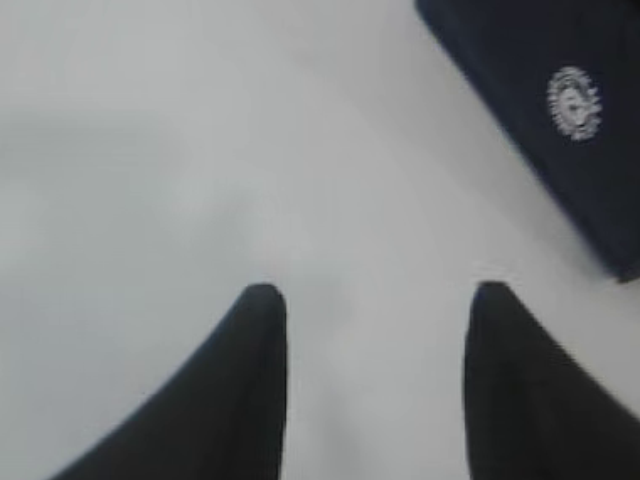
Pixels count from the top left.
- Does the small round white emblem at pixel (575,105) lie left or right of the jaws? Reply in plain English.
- Right, I think.
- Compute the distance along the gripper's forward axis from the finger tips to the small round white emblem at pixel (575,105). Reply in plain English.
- Roughly 227 millimetres.
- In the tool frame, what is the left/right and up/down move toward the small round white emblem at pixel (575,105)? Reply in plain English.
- Shift 86 millimetres right and 45 millimetres down.
